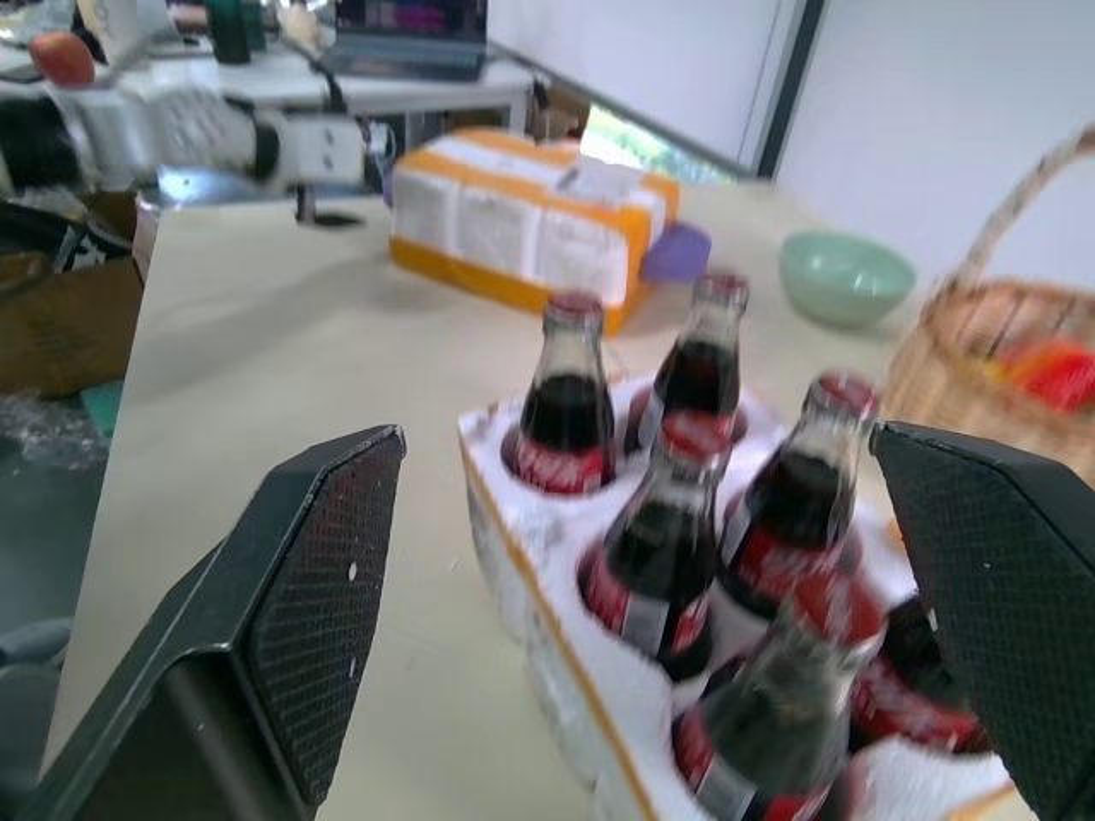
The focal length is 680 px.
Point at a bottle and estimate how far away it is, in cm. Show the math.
Location: (743, 727)
Edge pixels: (742, 662), (846, 751)
Apparent size = √((846 − 742)² + (751 − 662)²) = 137 px
True size ≈ 4.2 cm
Depth = focal length × true size / apparent size = 680 × 4.2 / 137 = 20.8 cm
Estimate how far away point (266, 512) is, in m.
0.07
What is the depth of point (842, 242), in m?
0.66
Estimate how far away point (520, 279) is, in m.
0.60
